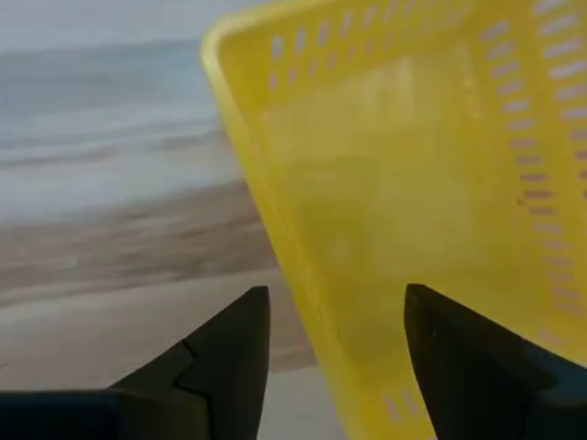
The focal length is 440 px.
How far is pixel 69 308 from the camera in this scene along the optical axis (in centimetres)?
16.4

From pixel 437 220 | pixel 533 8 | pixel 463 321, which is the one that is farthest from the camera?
pixel 437 220

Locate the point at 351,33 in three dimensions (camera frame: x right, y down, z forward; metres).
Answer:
(0.019, -0.060, 0.141)

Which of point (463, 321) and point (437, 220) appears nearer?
point (463, 321)

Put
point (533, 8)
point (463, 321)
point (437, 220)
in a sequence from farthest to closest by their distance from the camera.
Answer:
point (437, 220) > point (533, 8) > point (463, 321)

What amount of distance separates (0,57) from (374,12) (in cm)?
12.8

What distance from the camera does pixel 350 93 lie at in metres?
0.169

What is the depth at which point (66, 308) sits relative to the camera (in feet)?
0.537

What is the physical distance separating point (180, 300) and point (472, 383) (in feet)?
0.400

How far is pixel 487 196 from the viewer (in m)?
0.179

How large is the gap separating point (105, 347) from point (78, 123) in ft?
0.277

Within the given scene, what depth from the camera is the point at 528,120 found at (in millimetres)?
162

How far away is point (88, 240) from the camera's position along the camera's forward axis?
16.2 centimetres

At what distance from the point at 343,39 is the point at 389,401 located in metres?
0.142

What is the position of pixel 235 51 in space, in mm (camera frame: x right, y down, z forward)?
(-16, -45, 119)

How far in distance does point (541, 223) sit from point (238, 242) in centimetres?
12.0

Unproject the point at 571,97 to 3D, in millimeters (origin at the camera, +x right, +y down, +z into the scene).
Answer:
(93, -41, 144)

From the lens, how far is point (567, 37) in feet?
0.455

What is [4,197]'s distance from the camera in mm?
157

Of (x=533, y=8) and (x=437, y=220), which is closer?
(x=533, y=8)

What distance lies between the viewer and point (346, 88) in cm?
16.9

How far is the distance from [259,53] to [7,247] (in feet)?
0.378

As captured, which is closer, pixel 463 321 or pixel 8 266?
pixel 463 321
